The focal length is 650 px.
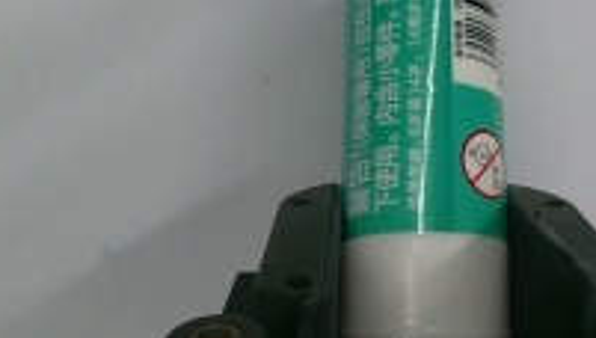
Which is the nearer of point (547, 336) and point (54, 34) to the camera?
point (547, 336)

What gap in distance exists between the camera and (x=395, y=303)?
3.45 inches

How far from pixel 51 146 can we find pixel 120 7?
3.1 cm

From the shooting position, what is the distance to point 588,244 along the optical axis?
0.079 meters

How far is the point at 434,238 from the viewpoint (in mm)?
89

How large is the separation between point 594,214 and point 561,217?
52 mm

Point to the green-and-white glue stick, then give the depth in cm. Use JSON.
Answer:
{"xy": [425, 161], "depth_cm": 9.1}

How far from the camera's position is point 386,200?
0.092 metres

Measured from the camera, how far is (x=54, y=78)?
136 mm

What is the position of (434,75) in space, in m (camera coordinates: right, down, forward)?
(0.020, -0.013, 0.093)

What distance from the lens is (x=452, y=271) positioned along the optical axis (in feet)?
0.288

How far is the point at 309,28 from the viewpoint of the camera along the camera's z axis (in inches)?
5.49

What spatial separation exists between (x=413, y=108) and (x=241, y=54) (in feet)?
0.179

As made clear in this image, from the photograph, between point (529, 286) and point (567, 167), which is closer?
point (529, 286)

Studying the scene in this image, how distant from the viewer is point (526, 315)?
86 mm

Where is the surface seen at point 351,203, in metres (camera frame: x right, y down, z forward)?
(0.008, 0.005, 0.097)
